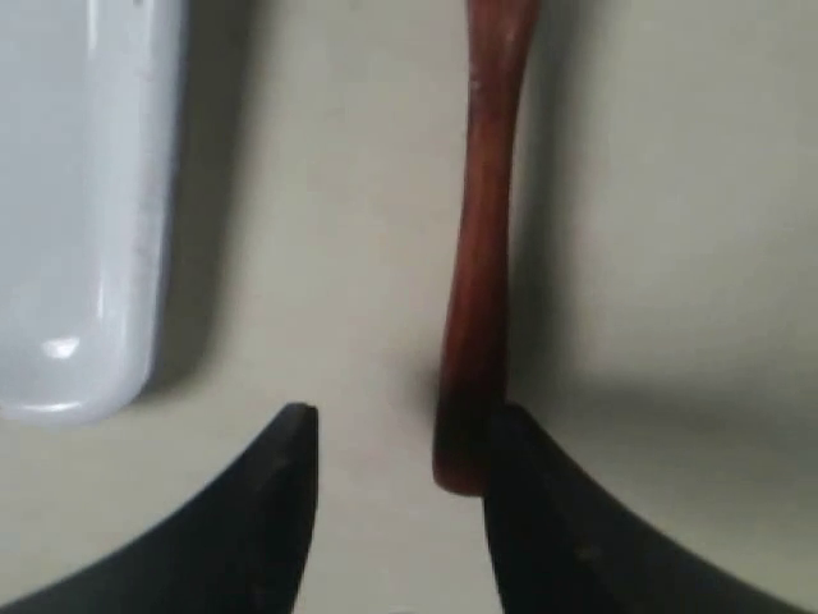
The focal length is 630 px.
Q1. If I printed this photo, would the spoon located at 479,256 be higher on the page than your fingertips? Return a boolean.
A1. true

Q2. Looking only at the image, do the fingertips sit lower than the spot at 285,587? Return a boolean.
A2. false

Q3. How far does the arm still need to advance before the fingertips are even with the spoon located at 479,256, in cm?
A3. 0.8 cm

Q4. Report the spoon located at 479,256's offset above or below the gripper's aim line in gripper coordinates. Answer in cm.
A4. up by 3.6 cm

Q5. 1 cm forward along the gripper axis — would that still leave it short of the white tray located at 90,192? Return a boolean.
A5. true

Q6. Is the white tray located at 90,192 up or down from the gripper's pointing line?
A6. up

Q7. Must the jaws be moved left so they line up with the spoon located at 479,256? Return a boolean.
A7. false

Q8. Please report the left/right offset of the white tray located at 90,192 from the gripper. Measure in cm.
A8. left by 6.3 cm

